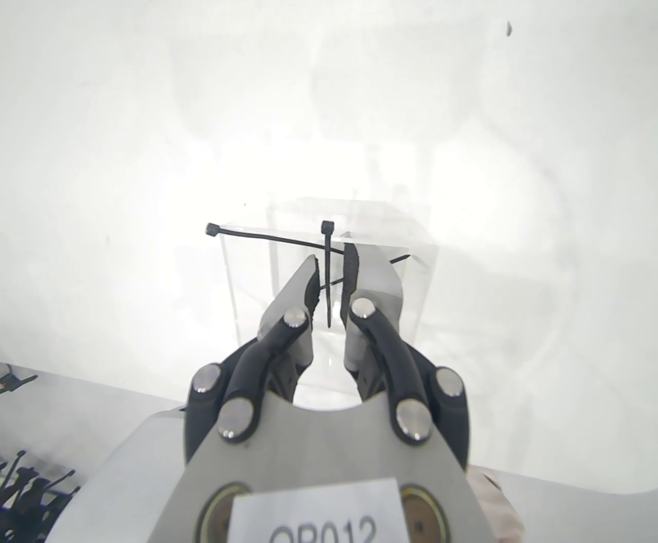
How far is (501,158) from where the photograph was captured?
0.354 feet

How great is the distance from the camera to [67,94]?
0.129 m

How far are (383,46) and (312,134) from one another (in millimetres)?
46

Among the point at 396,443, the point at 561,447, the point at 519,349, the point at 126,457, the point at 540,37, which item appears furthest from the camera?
the point at 126,457

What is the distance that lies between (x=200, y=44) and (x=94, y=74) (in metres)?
0.067

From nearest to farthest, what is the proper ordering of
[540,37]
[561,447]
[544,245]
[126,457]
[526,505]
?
[540,37] < [544,245] < [561,447] < [126,457] < [526,505]

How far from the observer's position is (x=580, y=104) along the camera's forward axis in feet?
0.314

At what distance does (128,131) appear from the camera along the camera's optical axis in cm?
13.2

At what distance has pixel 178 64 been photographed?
0.114 m

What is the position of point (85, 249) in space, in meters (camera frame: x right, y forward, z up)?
(-0.191, 0.175, 0.008)

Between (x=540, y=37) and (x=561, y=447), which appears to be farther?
(x=561, y=447)

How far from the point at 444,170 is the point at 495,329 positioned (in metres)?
0.103

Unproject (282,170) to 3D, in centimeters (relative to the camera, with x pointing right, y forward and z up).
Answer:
(-2.7, 12.7, 4.9)

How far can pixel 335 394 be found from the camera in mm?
191

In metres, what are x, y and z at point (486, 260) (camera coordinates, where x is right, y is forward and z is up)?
(0.086, 0.128, 0.000)

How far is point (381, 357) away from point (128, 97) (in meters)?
0.181

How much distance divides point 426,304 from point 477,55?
12.3 centimetres

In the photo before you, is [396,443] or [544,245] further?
[544,245]

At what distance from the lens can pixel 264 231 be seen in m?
0.143

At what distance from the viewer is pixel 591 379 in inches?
5.79

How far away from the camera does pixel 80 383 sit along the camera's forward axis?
177.6cm

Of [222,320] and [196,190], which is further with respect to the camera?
[222,320]
